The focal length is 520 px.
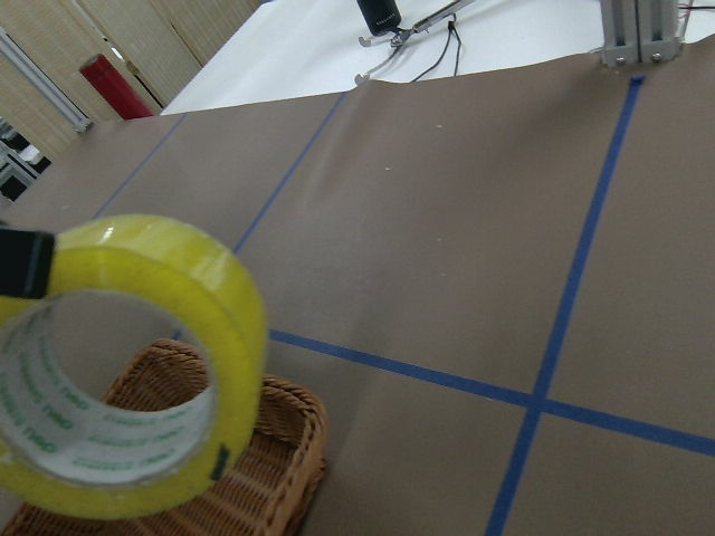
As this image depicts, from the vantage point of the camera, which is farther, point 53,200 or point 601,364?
point 53,200

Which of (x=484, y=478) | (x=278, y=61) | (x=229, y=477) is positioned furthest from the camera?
(x=278, y=61)

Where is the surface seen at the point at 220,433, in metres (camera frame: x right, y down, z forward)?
(-0.054, 0.066, 0.203)

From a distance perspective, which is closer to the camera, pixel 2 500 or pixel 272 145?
pixel 2 500

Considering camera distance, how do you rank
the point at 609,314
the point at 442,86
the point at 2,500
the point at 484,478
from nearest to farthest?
the point at 484,478, the point at 609,314, the point at 2,500, the point at 442,86

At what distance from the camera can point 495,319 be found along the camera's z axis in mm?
417

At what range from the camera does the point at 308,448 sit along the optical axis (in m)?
0.336

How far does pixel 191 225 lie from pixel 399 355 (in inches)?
16.58

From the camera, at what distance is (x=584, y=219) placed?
0.438 meters

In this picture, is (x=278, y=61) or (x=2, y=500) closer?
(x=2, y=500)

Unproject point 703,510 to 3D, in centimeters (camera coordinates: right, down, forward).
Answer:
(19.2, 13.6, 28.4)

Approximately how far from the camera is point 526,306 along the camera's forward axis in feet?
1.353

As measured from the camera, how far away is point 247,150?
797 mm

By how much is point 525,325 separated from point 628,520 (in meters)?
0.148

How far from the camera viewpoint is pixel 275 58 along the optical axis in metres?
1.262

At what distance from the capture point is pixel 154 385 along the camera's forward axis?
1.602 ft

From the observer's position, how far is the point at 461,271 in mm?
463

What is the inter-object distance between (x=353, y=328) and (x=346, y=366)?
0.039m

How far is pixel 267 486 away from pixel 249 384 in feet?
0.785

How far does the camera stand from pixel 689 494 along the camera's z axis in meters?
0.291

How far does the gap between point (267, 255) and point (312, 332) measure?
0.146 m

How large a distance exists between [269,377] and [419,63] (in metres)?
0.717

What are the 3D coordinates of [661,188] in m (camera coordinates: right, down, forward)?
(0.250, -0.064, 0.424)
